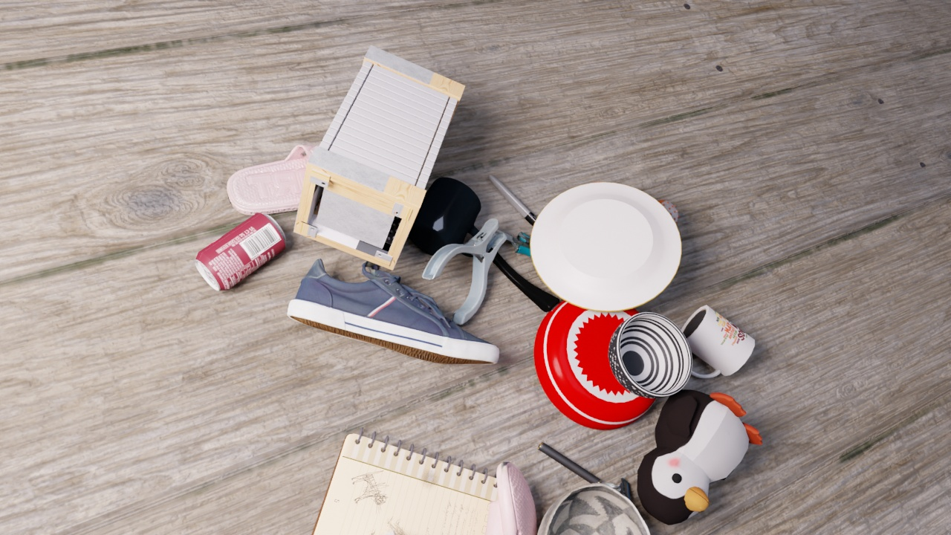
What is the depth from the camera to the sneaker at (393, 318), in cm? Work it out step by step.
Edge pixels: (298, 288), (498, 348)
Real span across the view ~ 29.1 cm
Span in the image = sqrt((498 - 298)**2 + (348 - 288)**2) = 209 px
Focal length ~ 680 px
Distance from the camera = focal length * real span / span in the image = 680 * 29.1 / 209 = 94.7 cm
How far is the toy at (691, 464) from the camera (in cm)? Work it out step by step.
Edge pixels: (733, 398), (642, 506)
Real span across the view ~ 20.2 cm
Span in the image = sqrt((733 - 642)**2 + (506 - 398)**2) = 141 px
Distance from the camera = focal length * real span / span in the image = 680 * 20.2 / 141 = 97.4 cm
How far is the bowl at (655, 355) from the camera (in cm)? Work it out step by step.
Edge pixels: (649, 312), (649, 398)
Real span across the view ~ 12.3 cm
Span in the image = 398 - 312 = 86 px
Distance from the camera = focal length * real span / span in the image = 680 * 12.3 / 86 = 97.3 cm
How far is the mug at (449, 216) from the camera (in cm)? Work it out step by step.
Edge pixels: (459, 180), (428, 254)
Real span across the view ~ 12.2 cm
Span in the image = sqrt((459 - 428)**2 + (254 - 180)**2) = 80 px
Distance from the camera = focal length * real span / span in the image = 680 * 12.2 / 80 = 103.7 cm
